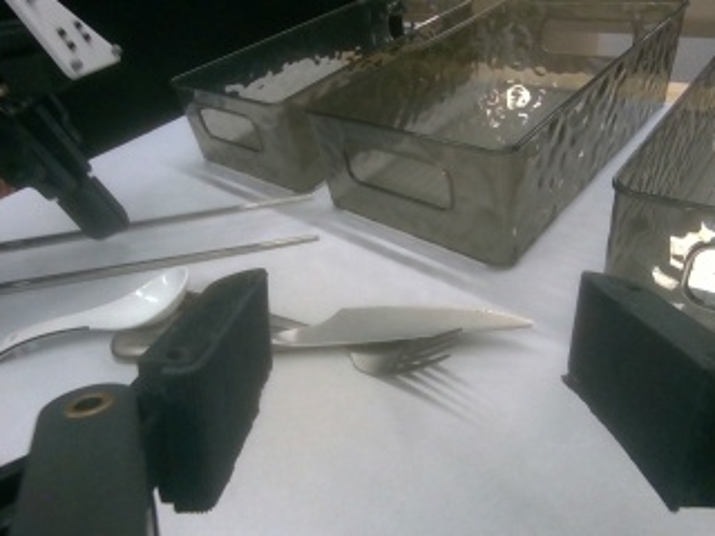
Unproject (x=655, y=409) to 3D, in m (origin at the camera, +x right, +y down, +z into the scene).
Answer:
(0.048, 0.023, 0.076)

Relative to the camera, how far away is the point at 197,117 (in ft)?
1.391

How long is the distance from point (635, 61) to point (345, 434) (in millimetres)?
300

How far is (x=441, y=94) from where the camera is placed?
42.4 centimetres

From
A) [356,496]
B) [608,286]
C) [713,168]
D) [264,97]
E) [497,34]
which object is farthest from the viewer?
[264,97]

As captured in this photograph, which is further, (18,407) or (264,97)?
(264,97)

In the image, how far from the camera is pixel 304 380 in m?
0.245

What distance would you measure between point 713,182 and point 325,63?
15.68 inches

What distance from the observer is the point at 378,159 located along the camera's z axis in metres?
0.302

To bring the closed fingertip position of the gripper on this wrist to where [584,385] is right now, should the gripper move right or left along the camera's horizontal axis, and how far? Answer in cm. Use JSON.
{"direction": "right", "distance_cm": 3.3}

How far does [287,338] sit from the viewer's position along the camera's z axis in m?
0.265

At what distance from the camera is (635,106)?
342 mm

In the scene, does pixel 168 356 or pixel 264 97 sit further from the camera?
pixel 264 97

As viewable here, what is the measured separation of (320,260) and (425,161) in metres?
0.097

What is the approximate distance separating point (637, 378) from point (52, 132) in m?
0.349

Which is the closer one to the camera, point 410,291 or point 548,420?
point 548,420

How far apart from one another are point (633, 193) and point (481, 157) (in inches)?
2.96

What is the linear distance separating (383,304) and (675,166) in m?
0.182

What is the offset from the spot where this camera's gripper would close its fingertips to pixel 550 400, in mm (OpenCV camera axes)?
(72, 52, 98)

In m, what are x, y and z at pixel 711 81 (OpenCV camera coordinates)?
(0.209, -0.110, 0.275)

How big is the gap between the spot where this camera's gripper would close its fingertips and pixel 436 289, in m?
0.169

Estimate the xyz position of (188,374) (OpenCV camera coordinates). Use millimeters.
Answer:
(-22, 14, 64)

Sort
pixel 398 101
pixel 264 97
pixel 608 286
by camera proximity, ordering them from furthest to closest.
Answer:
pixel 264 97 → pixel 398 101 → pixel 608 286

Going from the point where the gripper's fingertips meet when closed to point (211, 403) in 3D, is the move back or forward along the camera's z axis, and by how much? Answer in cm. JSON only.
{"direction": "back", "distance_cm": 4.3}

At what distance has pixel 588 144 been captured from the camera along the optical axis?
11.78 inches

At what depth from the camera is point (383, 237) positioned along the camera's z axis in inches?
12.75

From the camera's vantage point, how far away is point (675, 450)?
0.071 m
